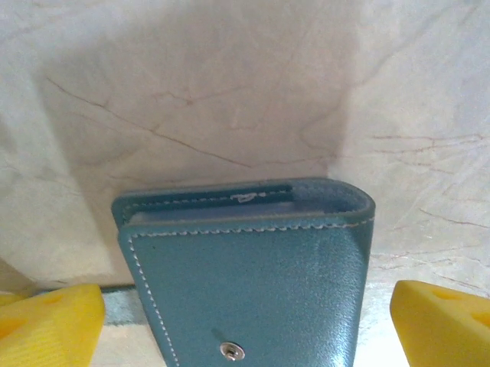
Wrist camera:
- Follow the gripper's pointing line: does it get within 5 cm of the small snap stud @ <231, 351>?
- Yes
